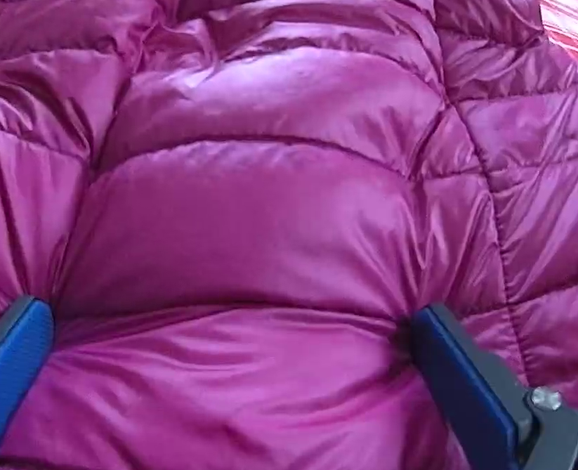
Measured from the camera, the point at column 442, row 115 is 0.15 metres away.
The point at column 535, row 165 has a depth from the camera of 0.14 metres.
Checking the point at column 474, row 195 against the point at column 297, row 450, the one with less depth is the point at column 297, row 450.
The camera is separated from the point at column 432, row 408 by 0.10 metres.
The point at column 434, row 448 sits 0.09 metres from the camera.
The point at column 270, row 347 lies at roughly 0.10 metres from the camera.
